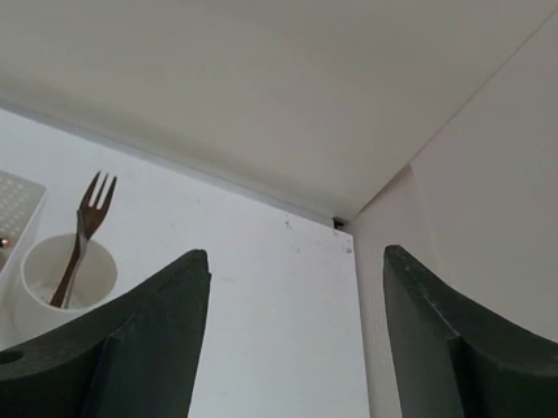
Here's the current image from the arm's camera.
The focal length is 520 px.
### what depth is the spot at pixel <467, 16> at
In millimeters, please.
Looks like 535 millimeters.

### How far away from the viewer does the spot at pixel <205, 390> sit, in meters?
It's roughly 0.52 meters from the lens.

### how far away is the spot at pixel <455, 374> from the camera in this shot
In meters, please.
Roughly 0.07 meters from the viewpoint.

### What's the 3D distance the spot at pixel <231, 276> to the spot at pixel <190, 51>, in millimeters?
That's roughly 265 millimeters.

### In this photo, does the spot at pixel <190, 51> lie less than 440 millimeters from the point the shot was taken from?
no

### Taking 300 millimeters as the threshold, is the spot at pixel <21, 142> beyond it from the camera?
yes

